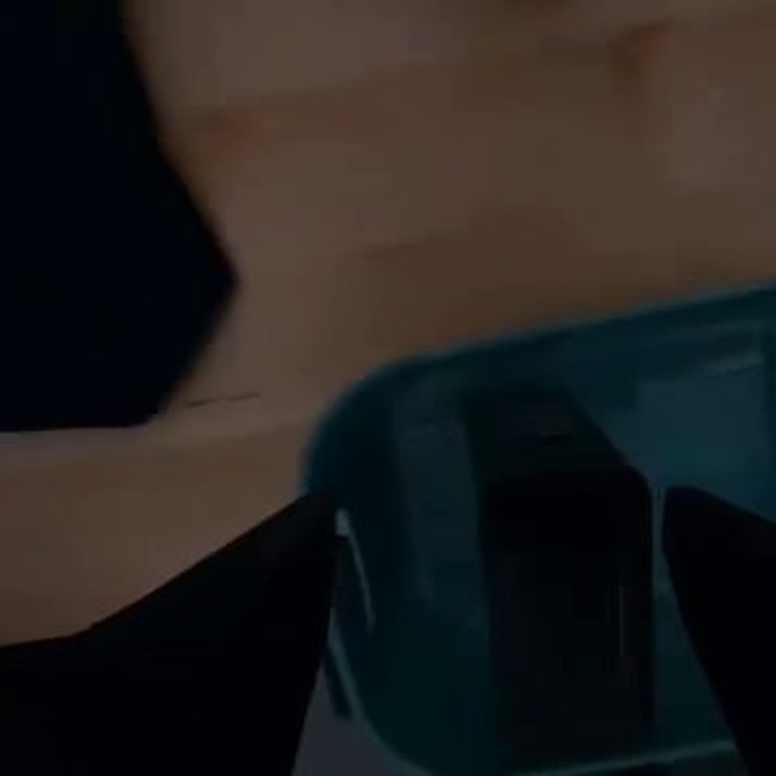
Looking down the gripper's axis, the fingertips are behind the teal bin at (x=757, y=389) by 3.7 inches.
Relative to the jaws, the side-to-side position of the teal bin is 3.3 inches to the right.
